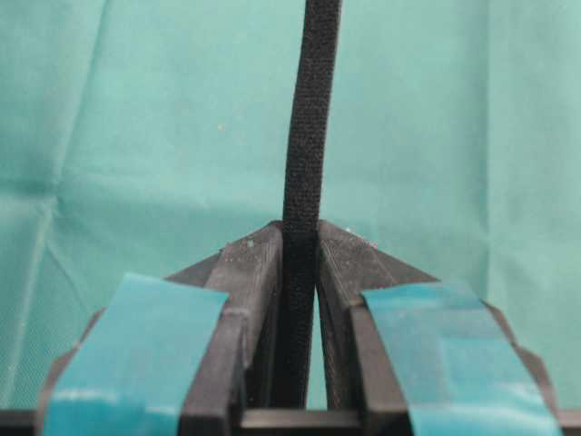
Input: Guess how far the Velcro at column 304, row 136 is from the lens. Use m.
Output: around 0.142 m
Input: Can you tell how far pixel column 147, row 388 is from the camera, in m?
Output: around 0.066 m
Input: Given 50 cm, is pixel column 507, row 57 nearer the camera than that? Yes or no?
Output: yes
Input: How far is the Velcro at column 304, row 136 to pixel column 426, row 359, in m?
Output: around 0.081 m
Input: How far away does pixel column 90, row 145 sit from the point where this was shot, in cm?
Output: around 33.3 cm
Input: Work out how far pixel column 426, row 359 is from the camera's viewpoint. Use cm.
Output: around 7.1 cm
